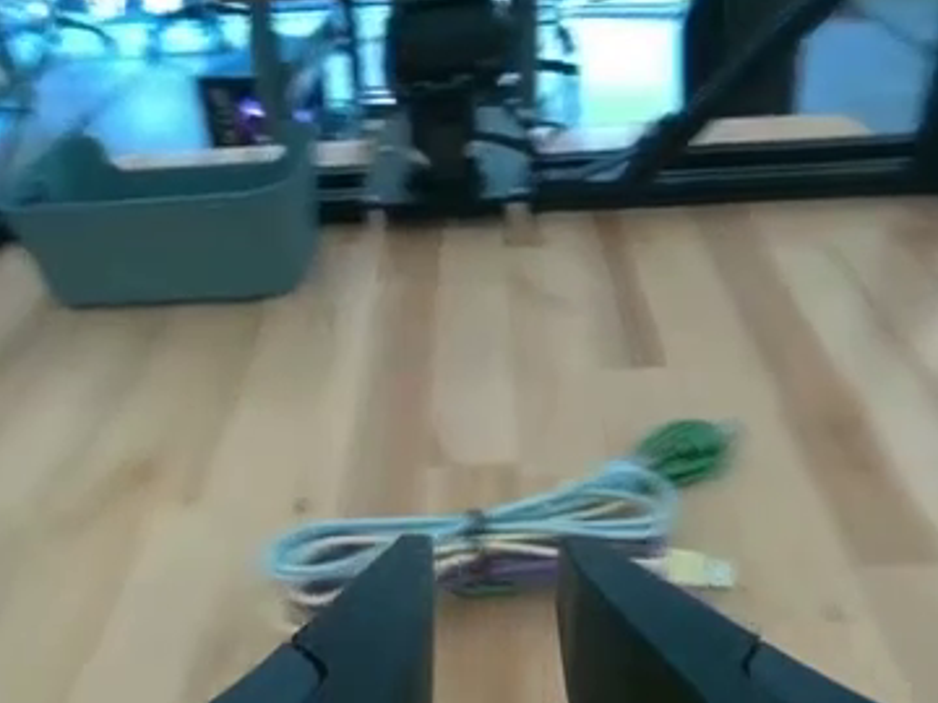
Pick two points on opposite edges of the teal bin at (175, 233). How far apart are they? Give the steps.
True span ≈ 20.1 cm
Edges: (12, 224), (317, 209)
Span in pixels = √((317 − 12)² + (224 − 209)²) = 305 px
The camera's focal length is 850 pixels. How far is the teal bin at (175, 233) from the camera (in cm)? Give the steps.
Distance = focal length × true span / span in pixels = 850 × 20.1 / 305 = 56.0 cm
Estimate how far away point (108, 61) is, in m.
4.481
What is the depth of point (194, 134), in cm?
333.8
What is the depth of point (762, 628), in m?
0.333
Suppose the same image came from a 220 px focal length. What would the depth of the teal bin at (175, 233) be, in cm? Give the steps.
Distance = focal length × true span / span in pixels = 220 × 20.1 / 305 = 14.5 cm
